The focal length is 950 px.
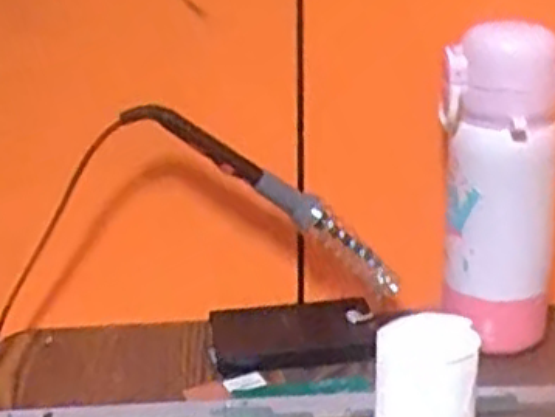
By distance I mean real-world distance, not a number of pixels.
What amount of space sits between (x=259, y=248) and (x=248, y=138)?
0.316 feet

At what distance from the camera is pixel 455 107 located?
539 mm

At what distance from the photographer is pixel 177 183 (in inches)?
25.23

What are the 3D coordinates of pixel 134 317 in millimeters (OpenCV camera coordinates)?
(-105, 80, 704)

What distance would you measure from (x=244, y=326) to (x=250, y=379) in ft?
0.182

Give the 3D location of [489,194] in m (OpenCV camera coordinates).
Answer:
(0.125, -0.008, 0.553)

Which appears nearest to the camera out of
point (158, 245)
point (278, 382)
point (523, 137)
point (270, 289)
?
point (523, 137)

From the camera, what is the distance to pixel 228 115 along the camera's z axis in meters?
0.729

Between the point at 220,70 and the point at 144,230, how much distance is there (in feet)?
0.396

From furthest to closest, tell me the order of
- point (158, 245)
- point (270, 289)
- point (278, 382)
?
1. point (270, 289)
2. point (158, 245)
3. point (278, 382)

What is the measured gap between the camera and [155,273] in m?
0.687

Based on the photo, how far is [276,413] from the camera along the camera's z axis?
559mm

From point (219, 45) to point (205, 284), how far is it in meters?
0.207

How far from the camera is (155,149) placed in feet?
1.961

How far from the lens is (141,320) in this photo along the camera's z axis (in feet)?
2.326

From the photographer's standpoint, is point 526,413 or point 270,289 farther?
point 270,289

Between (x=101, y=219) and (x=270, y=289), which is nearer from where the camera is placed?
(x=101, y=219)

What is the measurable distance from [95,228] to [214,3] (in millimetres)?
158

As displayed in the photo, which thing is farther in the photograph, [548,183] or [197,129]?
[197,129]

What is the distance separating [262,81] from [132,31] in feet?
0.776

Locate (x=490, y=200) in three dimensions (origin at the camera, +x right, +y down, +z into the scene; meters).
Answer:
(0.126, -0.005, 0.554)

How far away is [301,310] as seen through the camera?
0.643m

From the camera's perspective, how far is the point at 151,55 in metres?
0.545
